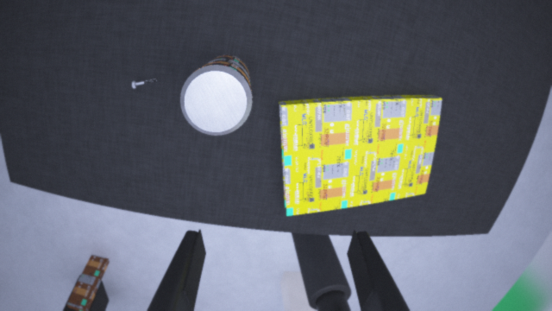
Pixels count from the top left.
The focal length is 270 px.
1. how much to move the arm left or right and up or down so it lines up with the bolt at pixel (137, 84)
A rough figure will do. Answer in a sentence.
Relative to where the gripper currently aims, the bolt at pixel (137, 84) lies 17 cm to the left and 3 cm up.
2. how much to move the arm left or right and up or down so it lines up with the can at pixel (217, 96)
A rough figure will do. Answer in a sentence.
Relative to where the gripper currently aims, the can at pixel (217, 96) lies 4 cm to the left and 4 cm up.
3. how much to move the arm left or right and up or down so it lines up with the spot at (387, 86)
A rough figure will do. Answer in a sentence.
Relative to where the gripper currently aims, the spot at (387, 86) lies 15 cm to the right and 1 cm up.
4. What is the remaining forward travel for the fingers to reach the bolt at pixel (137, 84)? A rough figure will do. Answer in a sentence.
Only counting the approach direction, the bolt at pixel (137, 84) is forward of the fingertip plane by 21 cm.
